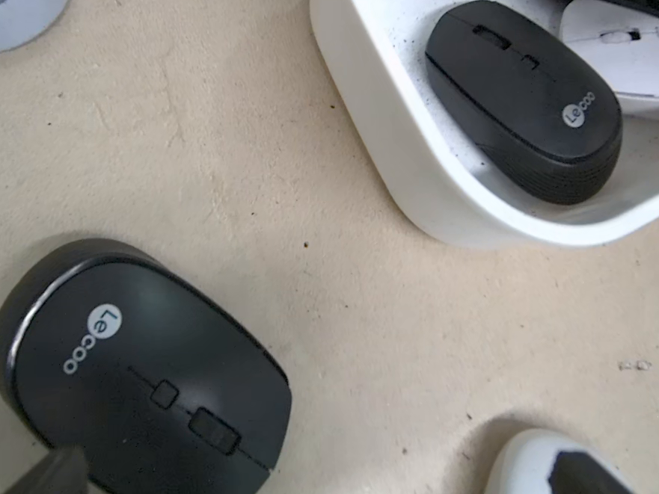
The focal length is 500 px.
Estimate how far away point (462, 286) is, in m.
0.204
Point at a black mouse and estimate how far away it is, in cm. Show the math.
Location: (135, 377)
Endpoints: (18, 284), (264, 481)
Apparent span = sqrt((264 - 18)^2 + (481 - 284)^2) = 315 px
Actual span ≈ 9.3 cm
Depth = focal length * actual span / apparent span = 500 * 9.3 / 315 = 14.8 cm
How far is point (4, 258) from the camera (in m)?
0.171
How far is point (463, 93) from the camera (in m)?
0.208
